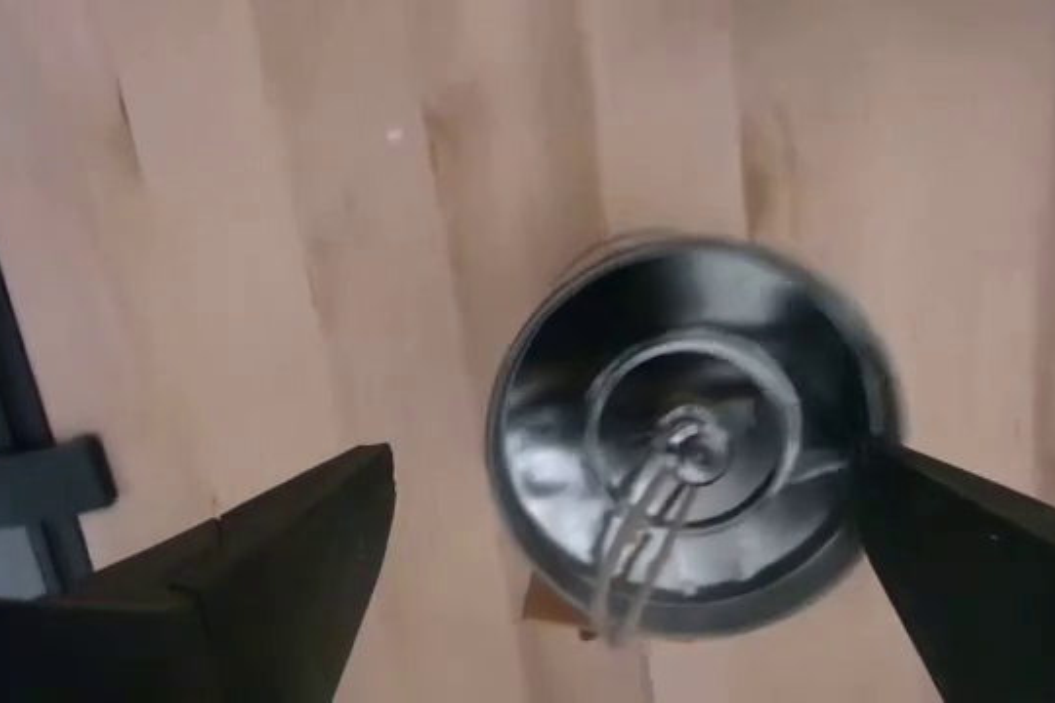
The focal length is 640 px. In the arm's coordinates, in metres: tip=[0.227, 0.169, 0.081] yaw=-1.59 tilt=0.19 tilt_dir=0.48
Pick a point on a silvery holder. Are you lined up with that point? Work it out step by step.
Silvery holder: at (680, 459)
Where the gripper would land: (628, 445)
Gap right in the image ≈ 0.010 m
Gap up in the image ≈ -0.002 m
Image right, in the arm's axes = (cos(yaw), sin(yaw)) = (cos(-1.59), sin(-1.59)) = (-0.019, -1.000)
Image up, in the arm's axes = (-sin(yaw), cos(yaw)) = (1.000, -0.019)
Move = gap right × image right + gap up × image up = 0.010 × (-0.019, -1.000) + (-0.002) × (1.000, -0.019) = (-0.002, -0.010) m
Goal = tip + move = (0.227, 0.169) + (-0.002, -0.010) = (0.225, 0.159) m
Length of the move = √((-0.002)² + (-0.010)²) = 0.010 m
Lined up (within 0.02 m)? 0.010 < 0.02, so yes
